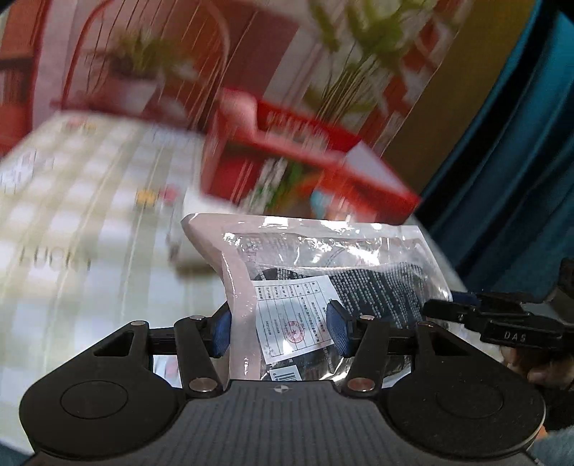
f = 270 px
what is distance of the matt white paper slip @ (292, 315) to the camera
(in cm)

Approx. 15.0 centimeters.

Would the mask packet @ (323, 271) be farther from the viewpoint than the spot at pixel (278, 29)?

No.

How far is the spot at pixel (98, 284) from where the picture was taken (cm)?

Approx. 20.6 centimeters.

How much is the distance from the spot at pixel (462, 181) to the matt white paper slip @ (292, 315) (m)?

Approx. 0.868 meters.

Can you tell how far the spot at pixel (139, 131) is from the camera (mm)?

Approx. 432 millimeters.

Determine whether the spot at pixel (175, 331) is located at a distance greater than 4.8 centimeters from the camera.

Yes.

